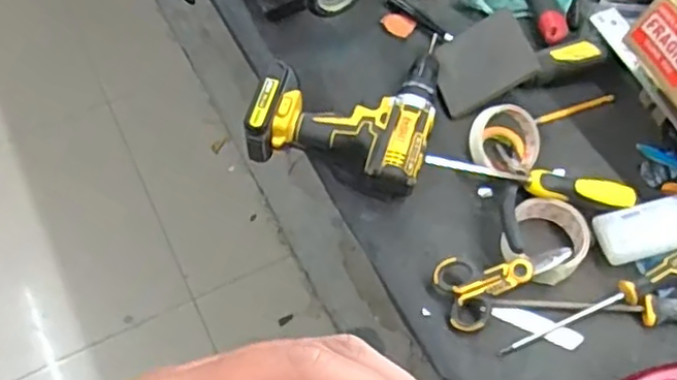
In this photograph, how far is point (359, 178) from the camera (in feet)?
2.71

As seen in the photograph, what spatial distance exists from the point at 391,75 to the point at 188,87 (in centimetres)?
104.5

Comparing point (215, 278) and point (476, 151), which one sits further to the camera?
point (215, 278)

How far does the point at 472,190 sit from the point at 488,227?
0.05 m

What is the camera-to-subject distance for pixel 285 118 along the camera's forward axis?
820mm

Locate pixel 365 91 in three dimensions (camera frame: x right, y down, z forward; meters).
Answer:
(0.036, -0.128, 0.916)

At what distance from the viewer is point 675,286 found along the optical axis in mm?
772

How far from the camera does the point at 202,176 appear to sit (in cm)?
177.2

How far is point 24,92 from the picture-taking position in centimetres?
179.9

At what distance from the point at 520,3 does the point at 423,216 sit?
0.36 meters

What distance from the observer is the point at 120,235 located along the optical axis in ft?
5.62

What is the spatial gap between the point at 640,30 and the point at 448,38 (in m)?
0.25

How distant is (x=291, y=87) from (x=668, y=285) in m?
0.48

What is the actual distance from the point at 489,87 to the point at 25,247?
4.112 feet

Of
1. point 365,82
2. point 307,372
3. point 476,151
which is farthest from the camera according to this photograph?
point 365,82

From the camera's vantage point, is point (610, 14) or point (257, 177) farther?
point (257, 177)

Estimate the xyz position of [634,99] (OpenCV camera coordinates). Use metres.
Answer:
(0.378, -0.115, 0.899)

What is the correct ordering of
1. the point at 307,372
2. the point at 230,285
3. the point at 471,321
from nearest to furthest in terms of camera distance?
the point at 307,372, the point at 471,321, the point at 230,285

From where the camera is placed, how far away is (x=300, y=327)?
1563mm

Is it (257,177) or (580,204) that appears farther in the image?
(257,177)

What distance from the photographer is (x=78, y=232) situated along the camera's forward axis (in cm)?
170.0

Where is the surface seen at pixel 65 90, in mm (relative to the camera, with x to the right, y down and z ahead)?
(-703, -257, 1813)

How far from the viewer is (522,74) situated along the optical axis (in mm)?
873
